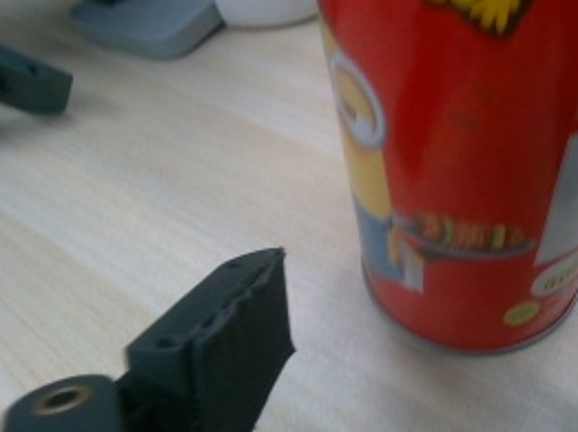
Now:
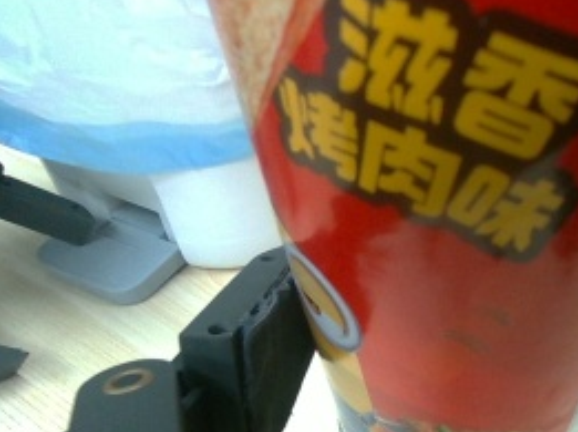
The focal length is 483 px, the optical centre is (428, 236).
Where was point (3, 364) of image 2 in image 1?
[49, 84]
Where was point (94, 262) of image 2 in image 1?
[127, 18]
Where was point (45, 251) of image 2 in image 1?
[78, 9]
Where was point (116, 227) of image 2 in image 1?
out of view
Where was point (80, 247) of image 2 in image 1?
[112, 6]
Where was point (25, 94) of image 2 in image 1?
out of view
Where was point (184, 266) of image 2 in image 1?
[222, 26]
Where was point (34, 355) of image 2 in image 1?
[80, 95]
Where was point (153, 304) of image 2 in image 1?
[194, 58]
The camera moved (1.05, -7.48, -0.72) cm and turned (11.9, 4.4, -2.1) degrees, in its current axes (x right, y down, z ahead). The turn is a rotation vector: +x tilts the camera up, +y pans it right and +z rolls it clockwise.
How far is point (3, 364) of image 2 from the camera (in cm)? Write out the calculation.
Match in image 1: (49, 84)
Lens distortion: small
Corrected for the turn = (49, 84) rotated by (-11.9, -4.4, 2.1) degrees = (9, 168)
Parallax in y = 168 - 364 = -196 px
Pixels from centre = 168 - 236 = -68 px
Depth = (focal length × move down - pixels from centre × move ahead) / parallax = (483 × (-7.48) - (-68) × (-0.72)) / (-196) = (-3612.84 - 48.96) / (-196) = -3661.8 / (-196) = 18.7 cm
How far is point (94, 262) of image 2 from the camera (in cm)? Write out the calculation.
Match in image 1: (127, 18)
Lens distortion: small
Corrected for the turn = (127, 18) rotated by (-11.9, -4.4, 2.1) degrees = (103, 111)
Parallax in y = 111 - 262 = -151 px
Pixels from centre = 111 - 236 = -125 px
Depth = (focal length × move down - pixels from centre × move ahead) / parallax = (483 × (-7.48) - (-125) × (-0.72)) / (-151) = (-3612.84 - 90) / (-151) = -3702.84 / (-151) = 24.5 cm
